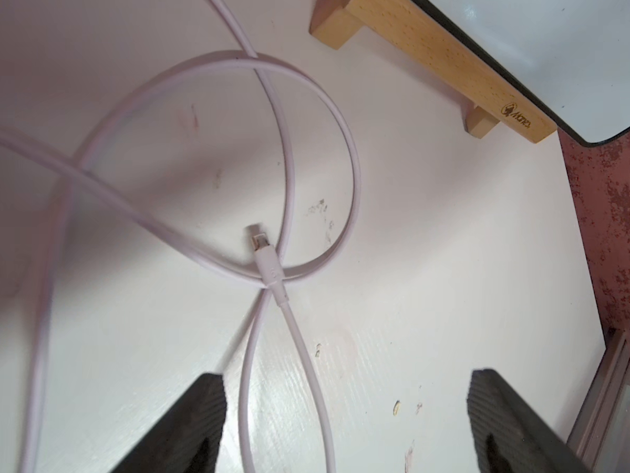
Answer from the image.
Input: whats the distance to the wooden stand near column 367, row 1 from the gripper fingers
Answer in metres.
Output: 0.149 m
